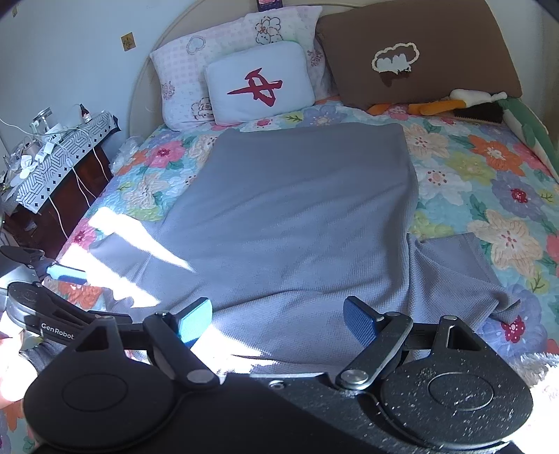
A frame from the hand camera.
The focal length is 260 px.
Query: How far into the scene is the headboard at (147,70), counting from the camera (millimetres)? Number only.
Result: 847
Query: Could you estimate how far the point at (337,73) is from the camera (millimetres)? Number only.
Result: 683
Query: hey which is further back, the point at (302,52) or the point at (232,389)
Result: point at (302,52)
